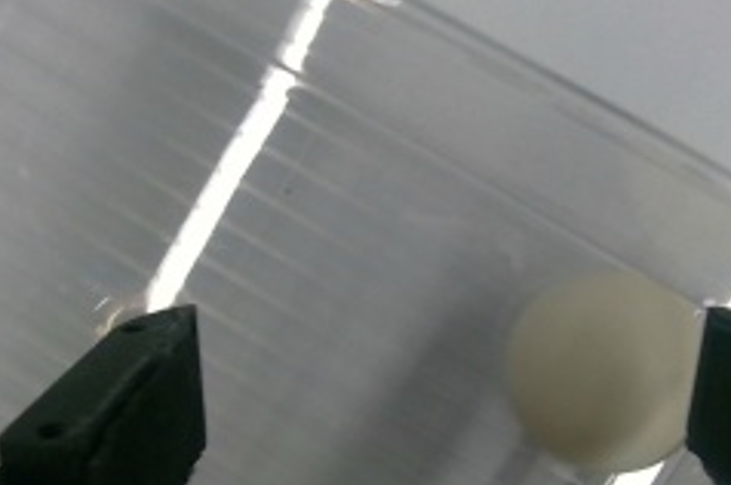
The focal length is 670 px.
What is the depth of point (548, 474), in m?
0.159
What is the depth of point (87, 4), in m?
0.162
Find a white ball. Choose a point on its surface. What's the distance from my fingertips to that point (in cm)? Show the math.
Where the fingertips would meet: pixel (450, 342), depth ~ 11.2 cm
White ball: pixel (603, 342), depth ~ 15.5 cm
Ahead = object depth - fingertip depth = 15.5 - 11.2 = 4.3 cm
Right of the fingertips ~ 4.0 cm
Down from the fingertips ~ 0.3 cm
Total distance = sqrt(ahead**2 + right**2 + down**2) = sqrt(4.3**2 + 4.0**2 + 0.3**2) = 5.9 cm
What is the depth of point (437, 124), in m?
0.156
